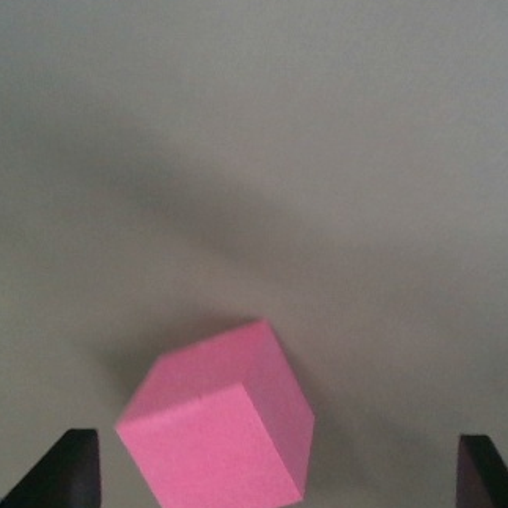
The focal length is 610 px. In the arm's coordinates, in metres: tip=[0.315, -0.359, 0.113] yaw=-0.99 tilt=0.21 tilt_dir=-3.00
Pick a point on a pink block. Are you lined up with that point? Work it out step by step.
Pink block: pixel (216, 425)
Where the gripper would land: (320, 293)
Offset right in the picture ~ -0.037 m
Offset up in the picture ~ -0.032 m
Picture right, in the arm's axes = (cos(yaw), sin(yaw)) = (cos(-0.99), sin(-0.99)) = (0.549, -0.836)
Picture up, in the arm's axes = (-sin(yaw), cos(yaw)) = (0.836, 0.549)
Move = offset right * picture right + offset up * picture up = -0.037 * (0.549, -0.836) + (-0.032) * (0.836, 0.549) = (-0.047, 0.013) m
Target = tip + move = (0.315, -0.359) + (-0.047, 0.013) = (0.268, -0.346) m
Distance to move = sqrt((-0.047)**2 + 0.013**2) = 0.049 m
Lined up (within 0.02 m)? 0.049 >= 0.02, so no
